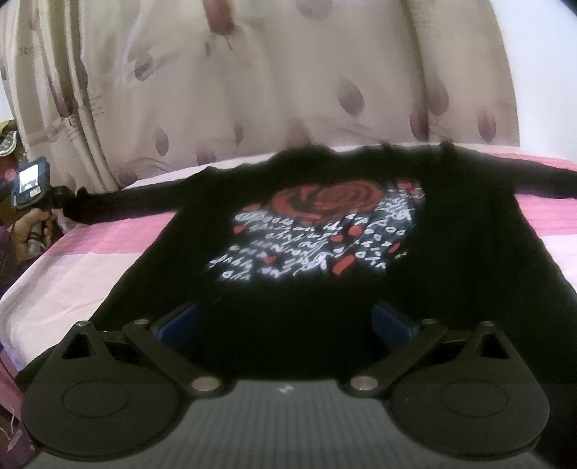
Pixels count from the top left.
how far away is the spot at pixel (196, 129) from the camera in this shot 62.8 cm
From the camera, how far is the spot at pixel (303, 78)? 50.9 cm
Okay, the spot at pixel (488, 143) versus the spot at pixel (113, 252): which one's closer to the camera? the spot at pixel (113, 252)
Could you estimate how far the spot at pixel (410, 285) is from the camera? 18.6 cm
